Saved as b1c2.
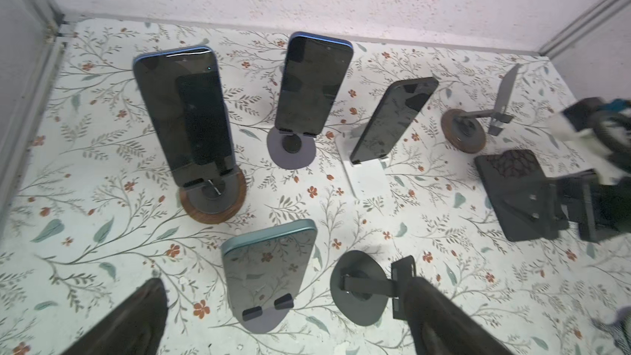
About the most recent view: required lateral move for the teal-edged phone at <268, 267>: left
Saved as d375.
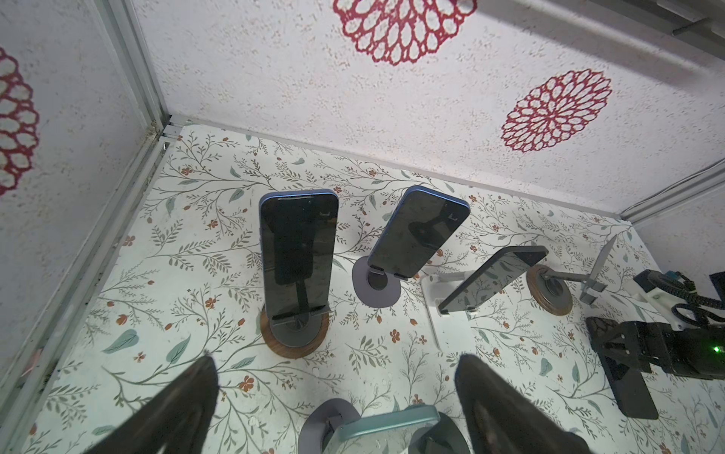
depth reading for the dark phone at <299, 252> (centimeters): 24.5
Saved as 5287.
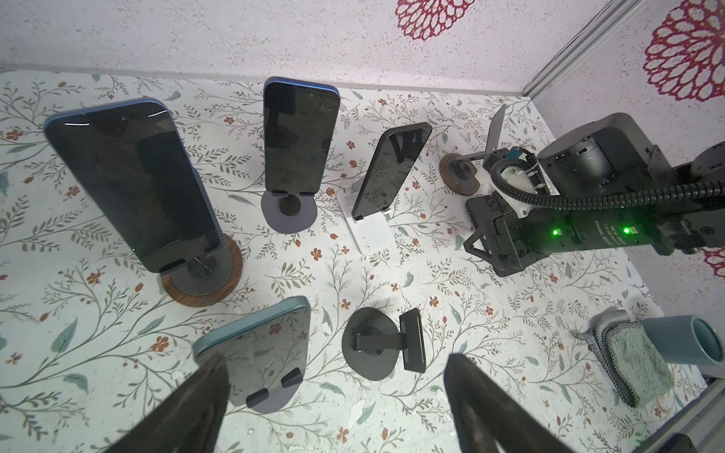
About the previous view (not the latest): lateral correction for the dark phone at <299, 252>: left
